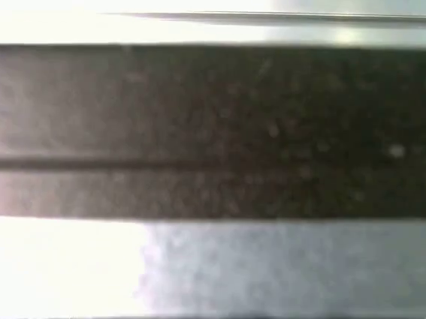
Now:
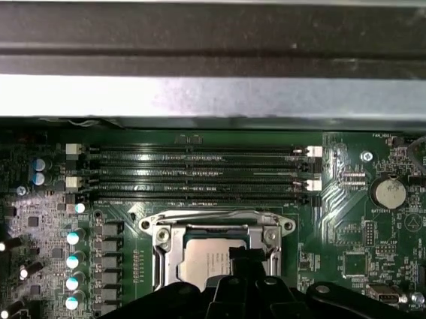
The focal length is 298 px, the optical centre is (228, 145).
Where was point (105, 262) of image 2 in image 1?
out of view
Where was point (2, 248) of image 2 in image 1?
out of view
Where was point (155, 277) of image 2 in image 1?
out of view
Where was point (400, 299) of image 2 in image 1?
out of view
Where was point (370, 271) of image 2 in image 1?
out of view
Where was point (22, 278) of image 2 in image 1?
out of view
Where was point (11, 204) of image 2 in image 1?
out of view
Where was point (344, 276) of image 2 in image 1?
out of view
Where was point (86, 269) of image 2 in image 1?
out of view
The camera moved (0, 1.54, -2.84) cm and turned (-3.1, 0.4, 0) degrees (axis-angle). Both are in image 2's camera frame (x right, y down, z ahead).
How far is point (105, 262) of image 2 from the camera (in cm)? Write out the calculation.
In image 1: out of view, so can't triangulate
Depth ≈ 18.8 cm
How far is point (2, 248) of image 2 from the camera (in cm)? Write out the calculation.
In image 1: out of view, so can't triangulate
Depth ≈ 18.3 cm
